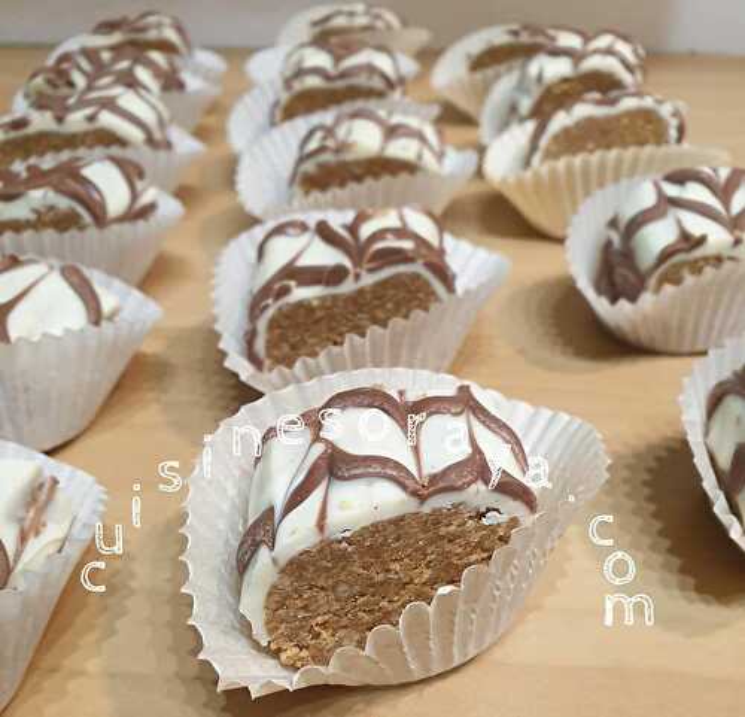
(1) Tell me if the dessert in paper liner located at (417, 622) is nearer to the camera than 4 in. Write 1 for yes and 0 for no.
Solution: 0
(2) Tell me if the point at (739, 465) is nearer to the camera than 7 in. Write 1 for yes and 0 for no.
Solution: 0
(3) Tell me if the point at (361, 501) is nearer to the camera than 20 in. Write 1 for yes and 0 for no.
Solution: 1
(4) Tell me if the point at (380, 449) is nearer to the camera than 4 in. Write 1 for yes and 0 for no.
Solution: 0
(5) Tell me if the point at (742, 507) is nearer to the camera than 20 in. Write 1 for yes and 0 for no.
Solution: 1
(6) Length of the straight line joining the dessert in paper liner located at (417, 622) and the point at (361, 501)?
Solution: 0.7 in
